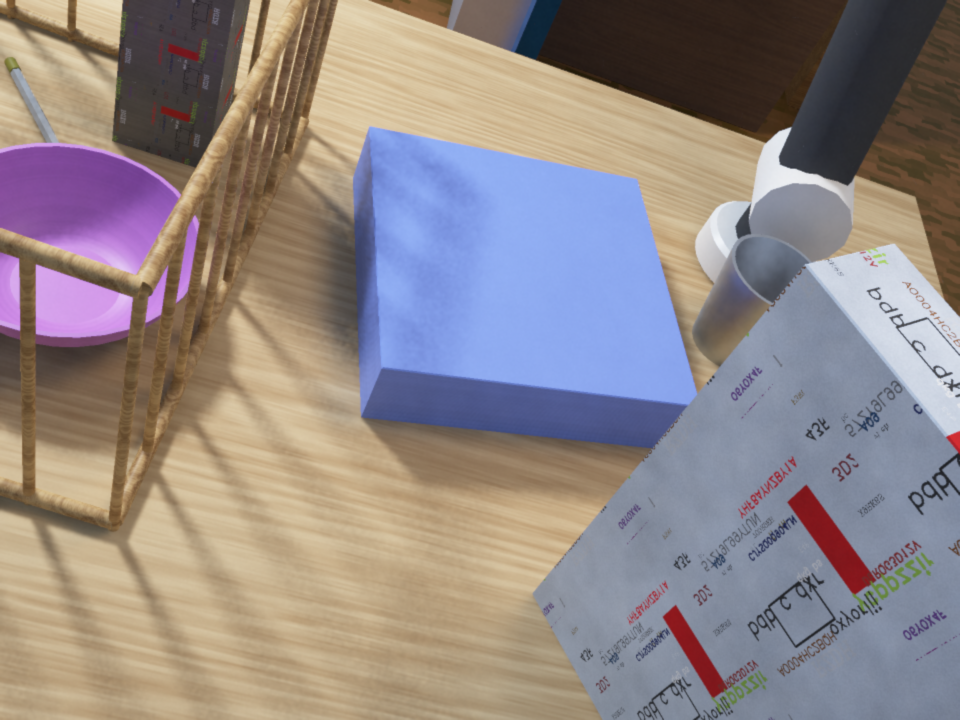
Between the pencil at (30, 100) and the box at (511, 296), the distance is 373 mm.
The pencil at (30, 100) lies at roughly 730 mm from the camera.
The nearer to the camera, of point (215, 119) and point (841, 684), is point (841, 684).
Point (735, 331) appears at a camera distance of 773 mm.
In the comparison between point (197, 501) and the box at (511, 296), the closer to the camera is point (197, 501).
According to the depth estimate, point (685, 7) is 2064 mm from the camera.
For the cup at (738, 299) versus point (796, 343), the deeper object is the cup at (738, 299).
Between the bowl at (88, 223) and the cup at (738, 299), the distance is 460 mm.
